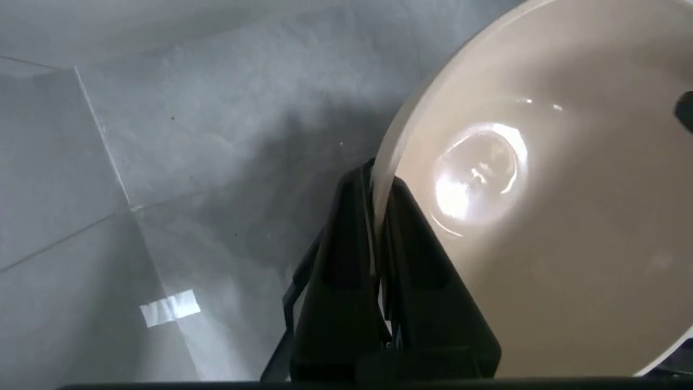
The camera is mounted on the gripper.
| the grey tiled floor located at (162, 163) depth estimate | 0.586 m |
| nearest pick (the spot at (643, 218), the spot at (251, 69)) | the spot at (643, 218) |
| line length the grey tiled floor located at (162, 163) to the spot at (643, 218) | 0.619 m |
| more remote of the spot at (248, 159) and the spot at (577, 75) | the spot at (248, 159) |
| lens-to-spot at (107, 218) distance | 0.534 m |
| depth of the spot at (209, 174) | 0.604 m |
